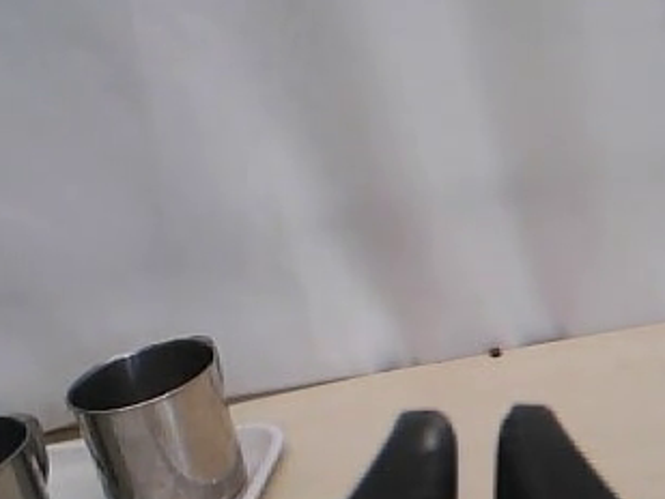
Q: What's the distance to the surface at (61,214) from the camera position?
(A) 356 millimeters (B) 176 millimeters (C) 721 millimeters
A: C
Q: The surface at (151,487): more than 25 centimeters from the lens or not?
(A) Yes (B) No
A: A
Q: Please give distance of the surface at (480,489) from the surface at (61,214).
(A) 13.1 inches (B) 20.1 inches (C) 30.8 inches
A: A
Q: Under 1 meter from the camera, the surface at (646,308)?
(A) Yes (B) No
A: A
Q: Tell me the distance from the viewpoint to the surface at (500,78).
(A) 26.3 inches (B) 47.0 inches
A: A
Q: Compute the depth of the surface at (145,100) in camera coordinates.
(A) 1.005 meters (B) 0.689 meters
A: B
